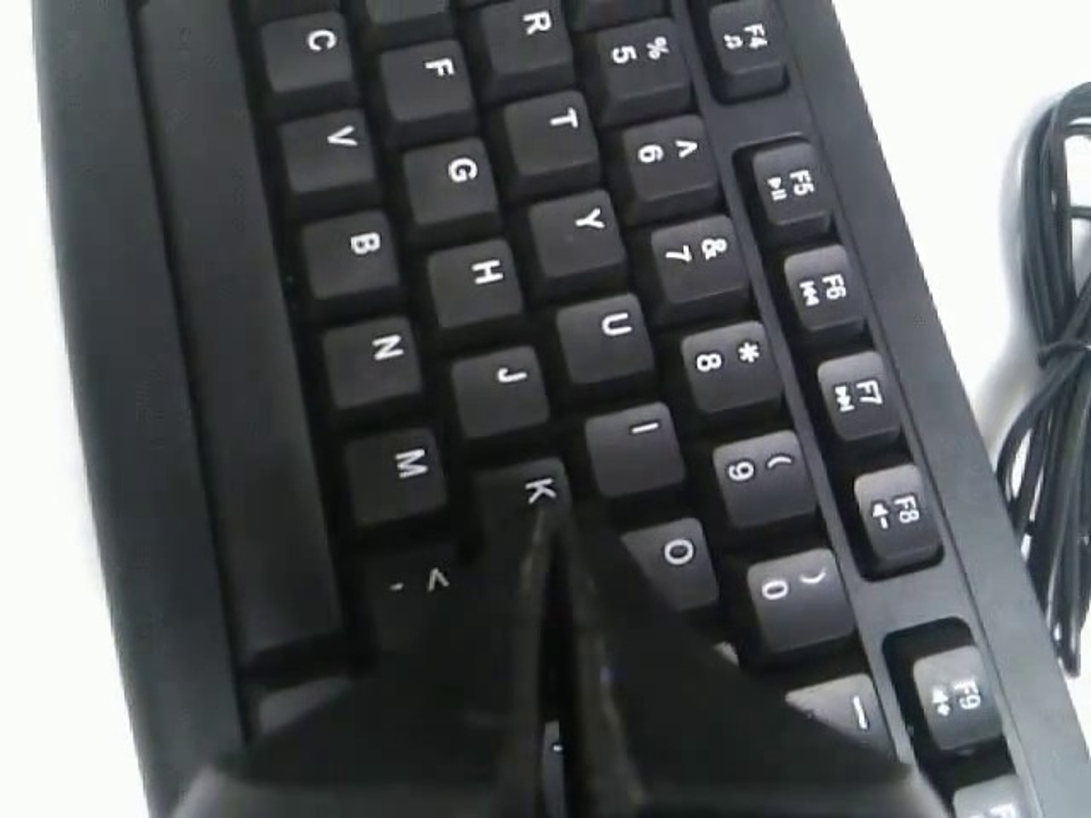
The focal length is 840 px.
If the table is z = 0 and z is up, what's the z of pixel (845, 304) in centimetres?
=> 2.4
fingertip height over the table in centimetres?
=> 3.0
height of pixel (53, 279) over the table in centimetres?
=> 0.0
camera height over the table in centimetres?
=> 15.4
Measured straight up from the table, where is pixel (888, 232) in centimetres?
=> 2.1
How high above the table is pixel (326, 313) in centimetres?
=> 1.8
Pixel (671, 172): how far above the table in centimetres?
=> 2.2
